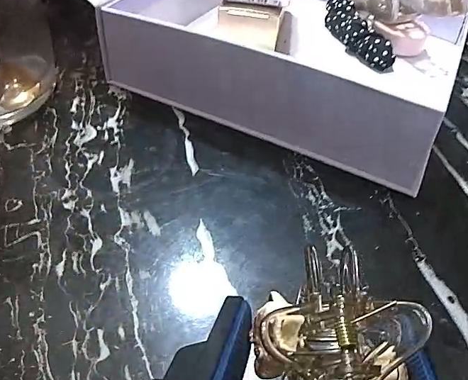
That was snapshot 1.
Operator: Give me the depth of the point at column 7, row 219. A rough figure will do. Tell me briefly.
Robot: 22 centimeters, roughly.
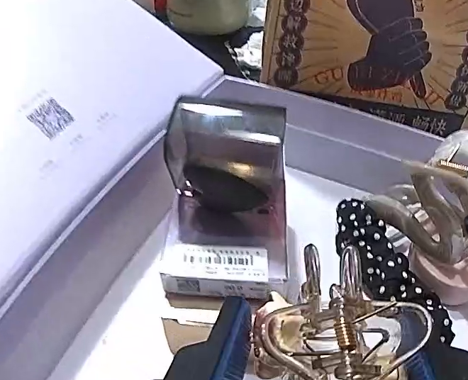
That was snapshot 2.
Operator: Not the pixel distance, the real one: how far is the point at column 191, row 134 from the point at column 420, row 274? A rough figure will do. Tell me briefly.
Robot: Roughly 14 centimeters in a straight line.
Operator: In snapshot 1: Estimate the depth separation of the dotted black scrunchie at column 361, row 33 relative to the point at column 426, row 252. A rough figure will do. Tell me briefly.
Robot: Estimated 11 centimeters.
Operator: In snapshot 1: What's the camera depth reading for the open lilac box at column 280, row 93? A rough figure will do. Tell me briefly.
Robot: Maybe 23 centimeters.
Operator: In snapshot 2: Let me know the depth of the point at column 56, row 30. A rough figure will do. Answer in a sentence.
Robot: Its depth is about 23 centimeters.
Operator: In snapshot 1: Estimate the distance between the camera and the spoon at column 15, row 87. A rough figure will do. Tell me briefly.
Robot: Close to 25 centimeters.
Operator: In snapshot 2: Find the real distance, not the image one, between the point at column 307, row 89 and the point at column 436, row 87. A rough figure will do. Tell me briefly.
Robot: 8 centimeters or so.
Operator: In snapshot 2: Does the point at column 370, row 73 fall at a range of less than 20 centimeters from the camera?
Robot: no
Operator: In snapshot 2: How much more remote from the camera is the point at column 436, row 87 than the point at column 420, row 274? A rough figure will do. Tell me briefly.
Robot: About 4 centimeters.
